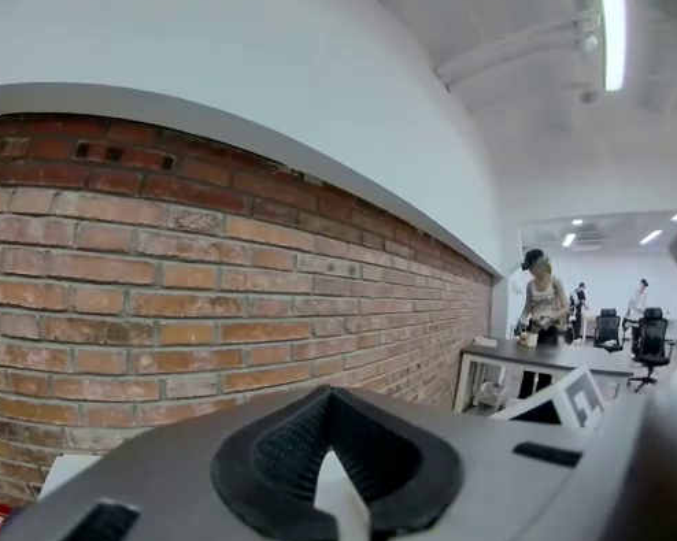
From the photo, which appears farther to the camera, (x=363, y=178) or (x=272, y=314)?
(x=363, y=178)

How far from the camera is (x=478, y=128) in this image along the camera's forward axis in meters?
2.057

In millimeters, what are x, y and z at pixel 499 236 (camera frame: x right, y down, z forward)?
(1794, -405, 1991)

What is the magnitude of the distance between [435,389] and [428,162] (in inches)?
48.70

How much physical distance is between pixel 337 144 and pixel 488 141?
3.096m

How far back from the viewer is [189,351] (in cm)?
34.8

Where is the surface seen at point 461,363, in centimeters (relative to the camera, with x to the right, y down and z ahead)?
(95.5, 70.6, 137.9)

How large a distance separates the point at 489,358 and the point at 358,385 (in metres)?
1.166

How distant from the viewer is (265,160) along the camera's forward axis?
0.483 metres

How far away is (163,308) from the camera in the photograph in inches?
12.79

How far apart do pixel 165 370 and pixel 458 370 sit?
1.761 meters

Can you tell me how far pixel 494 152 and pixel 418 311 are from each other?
3077mm

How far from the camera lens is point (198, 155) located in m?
0.376

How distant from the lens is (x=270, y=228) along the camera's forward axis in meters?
0.489

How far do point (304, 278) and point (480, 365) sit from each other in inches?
88.09

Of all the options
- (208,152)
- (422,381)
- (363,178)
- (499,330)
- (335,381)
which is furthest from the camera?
(499,330)

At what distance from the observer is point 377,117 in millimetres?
580

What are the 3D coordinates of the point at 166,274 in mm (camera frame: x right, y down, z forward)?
(-337, 3, 334)

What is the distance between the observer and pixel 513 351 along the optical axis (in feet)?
4.104

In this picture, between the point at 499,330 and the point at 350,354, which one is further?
the point at 499,330

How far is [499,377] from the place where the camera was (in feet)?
6.554

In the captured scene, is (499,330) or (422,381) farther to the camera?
(499,330)

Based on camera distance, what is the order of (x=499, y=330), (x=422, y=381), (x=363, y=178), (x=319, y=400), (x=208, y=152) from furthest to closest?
(x=499, y=330) → (x=422, y=381) → (x=363, y=178) → (x=208, y=152) → (x=319, y=400)
